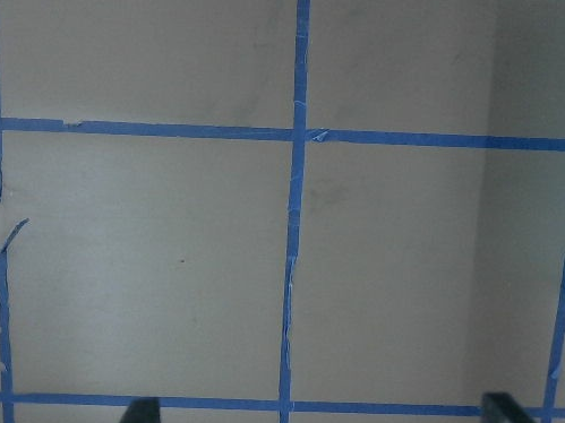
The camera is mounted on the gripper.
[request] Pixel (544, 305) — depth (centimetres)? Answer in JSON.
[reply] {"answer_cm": 46.2}
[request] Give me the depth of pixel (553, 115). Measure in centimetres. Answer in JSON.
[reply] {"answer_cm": 43.2}
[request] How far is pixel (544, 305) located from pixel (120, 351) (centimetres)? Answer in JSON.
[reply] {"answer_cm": 37.4}
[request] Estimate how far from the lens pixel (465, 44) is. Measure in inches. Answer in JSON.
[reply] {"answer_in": 16.5}
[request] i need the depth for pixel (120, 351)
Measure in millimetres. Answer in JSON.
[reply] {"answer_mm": 462}
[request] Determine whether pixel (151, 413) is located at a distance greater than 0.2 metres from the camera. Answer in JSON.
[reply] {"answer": false}
